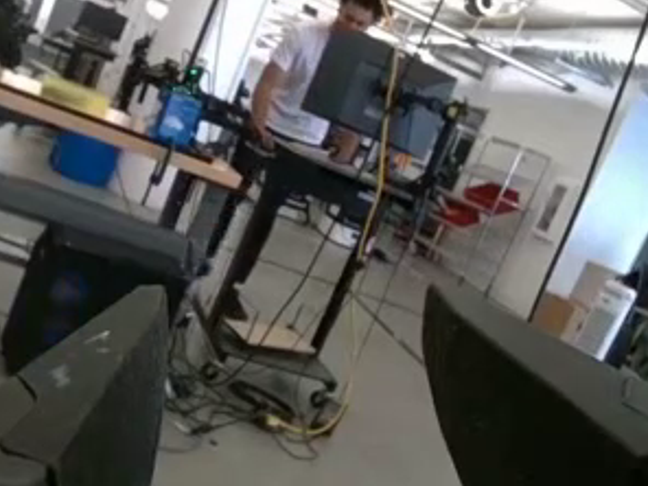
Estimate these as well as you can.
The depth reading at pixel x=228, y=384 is 273 cm.
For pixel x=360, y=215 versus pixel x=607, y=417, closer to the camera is pixel x=607, y=417.
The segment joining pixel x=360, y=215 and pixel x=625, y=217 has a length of 318 cm.
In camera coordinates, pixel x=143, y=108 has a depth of 238 cm.
